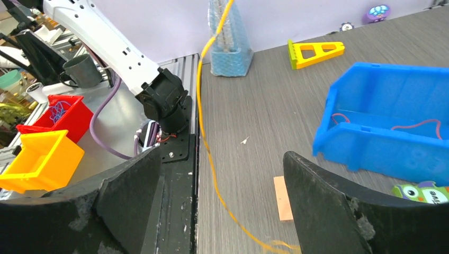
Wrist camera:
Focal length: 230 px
**Question:** Which side of centre would the blue bin at pixel [387, 96] appear on in a copy of this photo wrongly mirrored left-to-right twice, left or right?
**Answer:** right

**Question:** Measuring the gap starting at the green owl toy at pixel [424, 192] and ending at the gripper, which direction would the ruler point, from the camera's view, right or left?
**Answer:** left

